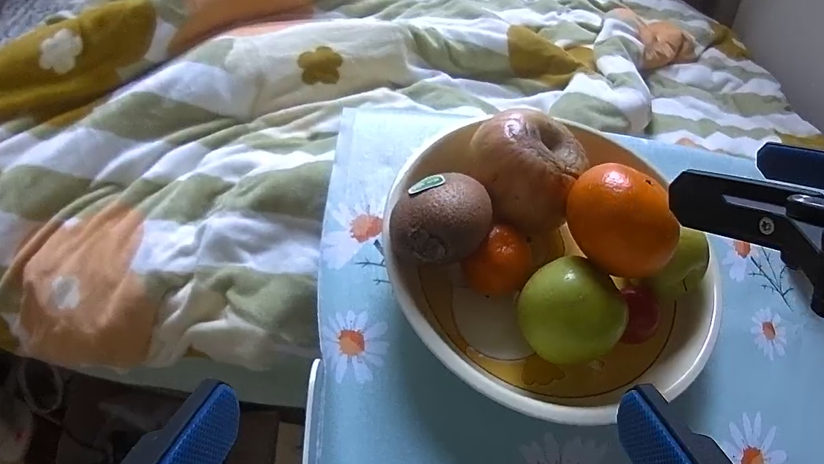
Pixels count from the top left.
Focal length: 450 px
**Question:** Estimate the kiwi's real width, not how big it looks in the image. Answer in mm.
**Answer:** It's about 48 mm across.

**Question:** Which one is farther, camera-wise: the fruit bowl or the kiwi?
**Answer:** It's the fruit bowl.

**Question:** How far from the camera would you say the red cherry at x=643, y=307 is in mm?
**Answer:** The depth is 219 mm.

